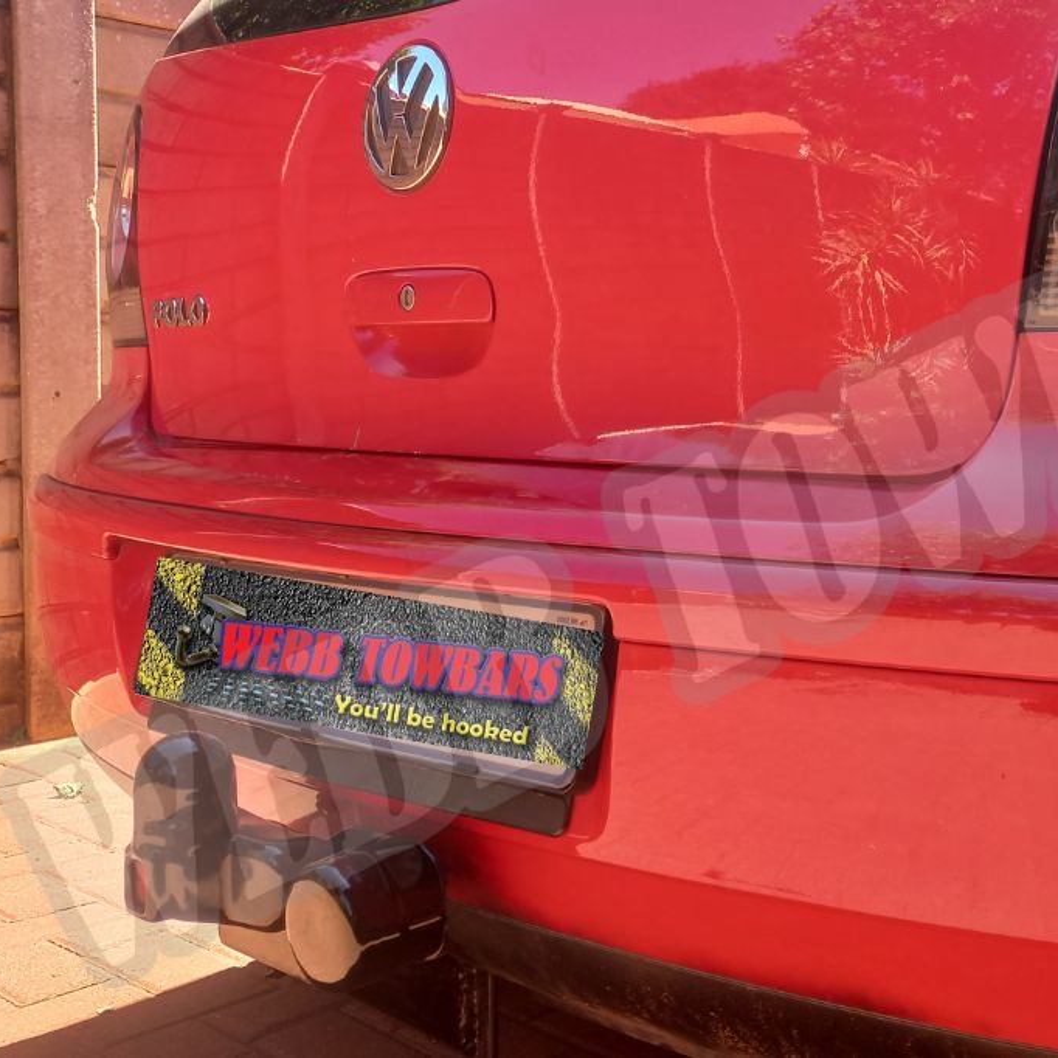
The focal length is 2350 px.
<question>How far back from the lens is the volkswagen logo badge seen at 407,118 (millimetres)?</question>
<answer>Depth: 1779 mm.</answer>
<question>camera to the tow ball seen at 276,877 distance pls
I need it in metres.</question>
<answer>Roughly 1.704 m.</answer>
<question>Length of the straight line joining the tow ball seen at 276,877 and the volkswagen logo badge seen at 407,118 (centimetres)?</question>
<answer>Around 57.6 cm, point to point.</answer>
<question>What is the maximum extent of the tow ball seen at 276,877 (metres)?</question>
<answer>It comes to about 0.250 m.</answer>
